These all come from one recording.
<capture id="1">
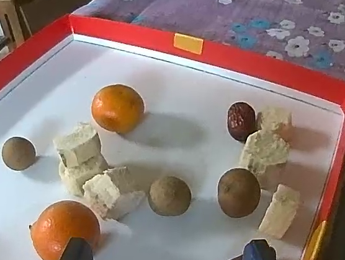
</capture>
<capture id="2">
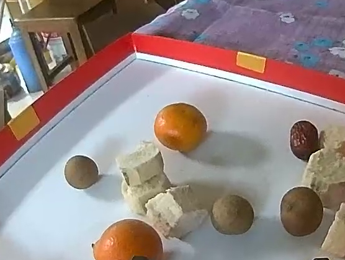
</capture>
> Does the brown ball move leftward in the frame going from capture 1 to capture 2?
no
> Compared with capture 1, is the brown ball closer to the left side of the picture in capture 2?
no
